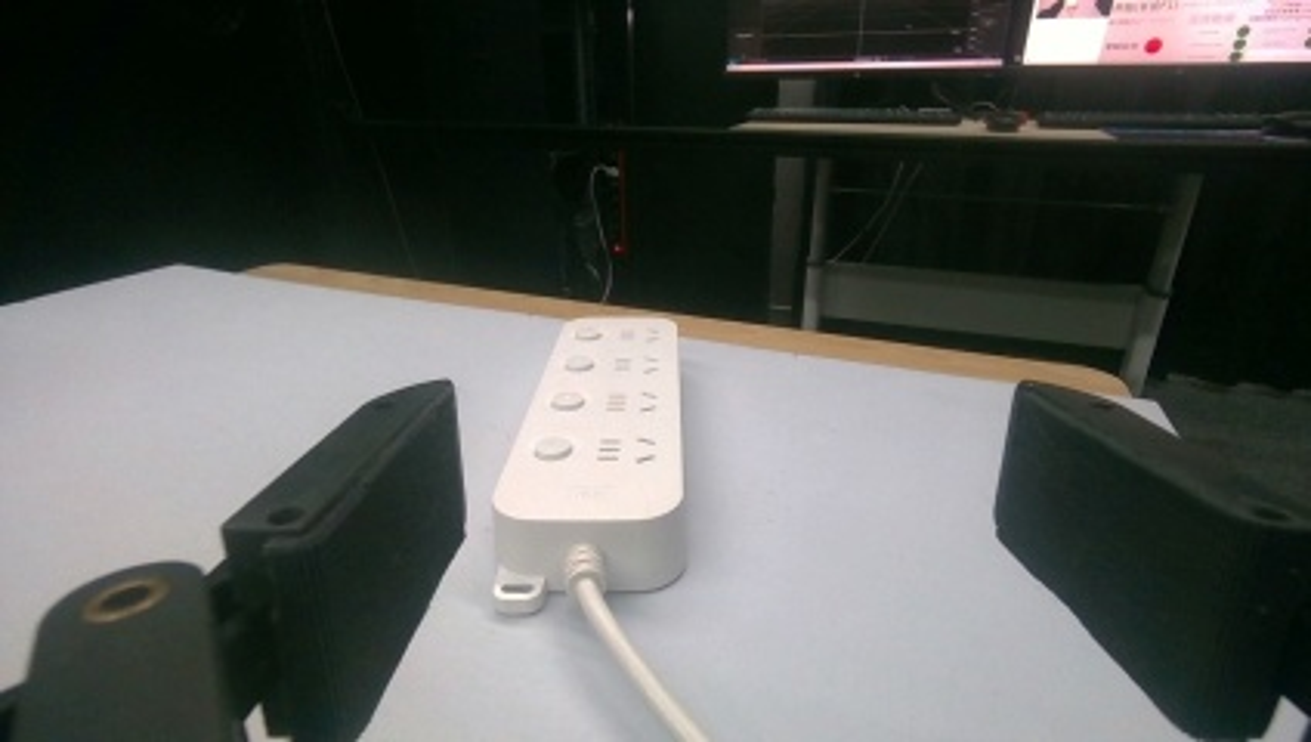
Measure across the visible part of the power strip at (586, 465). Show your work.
Physical span ≈ 6.7 cm
Edge pixels: (505, 465), (681, 465)
Span in pixels = 681 - 505 = 176 px
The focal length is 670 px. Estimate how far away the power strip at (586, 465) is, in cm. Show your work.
Distance = focal length · physical span / span in pixels = 670 · 6.7 / 176 = 25.5 cm
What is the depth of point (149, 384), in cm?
39.8
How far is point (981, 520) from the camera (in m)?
0.273
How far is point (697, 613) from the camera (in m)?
0.226
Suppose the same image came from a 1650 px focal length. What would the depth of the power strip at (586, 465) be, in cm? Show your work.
Distance = focal length · physical span / span in pixels = 1650 · 6.7 / 176 = 62.8 cm
